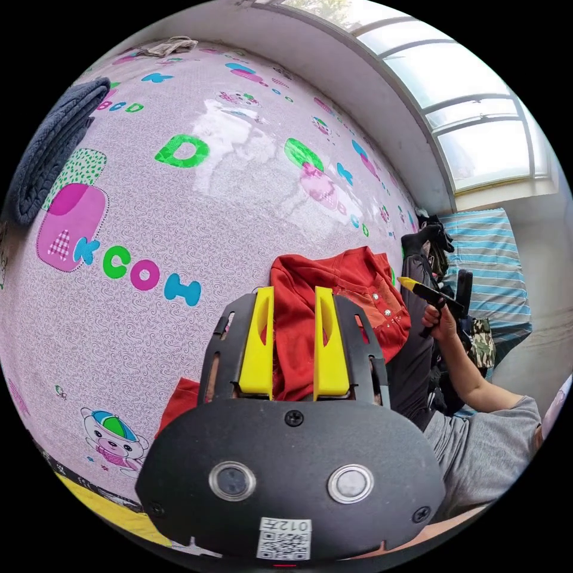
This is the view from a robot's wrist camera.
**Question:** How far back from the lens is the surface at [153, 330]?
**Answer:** Roughly 14.6 centimeters.

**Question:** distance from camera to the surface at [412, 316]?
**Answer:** Its depth is about 45.7 centimeters.

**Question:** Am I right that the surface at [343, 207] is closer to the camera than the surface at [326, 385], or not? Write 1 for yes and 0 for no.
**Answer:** 0

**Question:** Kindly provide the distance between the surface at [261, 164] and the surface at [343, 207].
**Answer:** About 22.7 centimeters, straight-line.

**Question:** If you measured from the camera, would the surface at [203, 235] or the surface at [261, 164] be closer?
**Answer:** The closer one is the surface at [203, 235].

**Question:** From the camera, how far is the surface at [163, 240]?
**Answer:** Roughly 15.8 centimeters.

